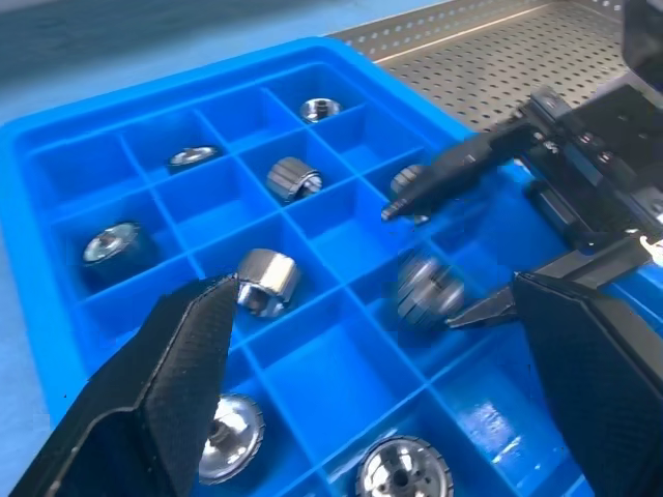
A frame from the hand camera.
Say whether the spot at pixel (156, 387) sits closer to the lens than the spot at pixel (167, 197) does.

Yes.

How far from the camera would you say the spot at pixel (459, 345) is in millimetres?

202 millimeters.

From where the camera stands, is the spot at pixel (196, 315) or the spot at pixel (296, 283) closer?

The spot at pixel (196, 315).

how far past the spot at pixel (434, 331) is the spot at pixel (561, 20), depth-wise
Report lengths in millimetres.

297 millimeters.

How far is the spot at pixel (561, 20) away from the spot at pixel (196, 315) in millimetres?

597 millimeters.

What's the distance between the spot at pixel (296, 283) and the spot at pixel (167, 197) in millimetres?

97 millimeters.

